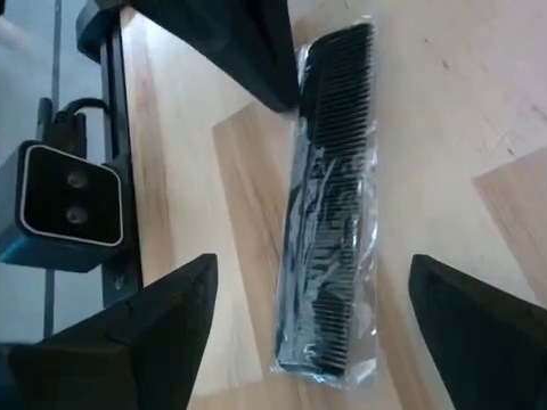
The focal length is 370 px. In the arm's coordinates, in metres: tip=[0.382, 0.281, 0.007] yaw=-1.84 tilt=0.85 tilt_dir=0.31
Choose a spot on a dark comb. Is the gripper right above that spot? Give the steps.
Dark comb: at (320, 257)
Spot straight below the gripper: (338, 275)
Error right in the image ≈ -0.006 m
Error up in the image ≈ 0.007 m
Image right, in the arm's axes = (cos(yaw), sin(yaw)) = (cos(-1.84), sin(-1.84)) = (-0.266, -0.964)
Image up, in the arm's axes = (-sin(yaw), cos(yaw)) = (0.964, -0.266)
Move = error right · image right + error up · image up = -0.006 · (-0.266, -0.964) + 0.007 · (0.964, -0.266) = (0.008, 0.004) m
Target = tip + move = (0.382, 0.281) + (0.008, 0.004) = (0.390, 0.285) m
Distance to move = √(0.008² + 0.004²) = 0.009 m
Lined up (within 0.02 m)? 0.009 < 0.02, so yes
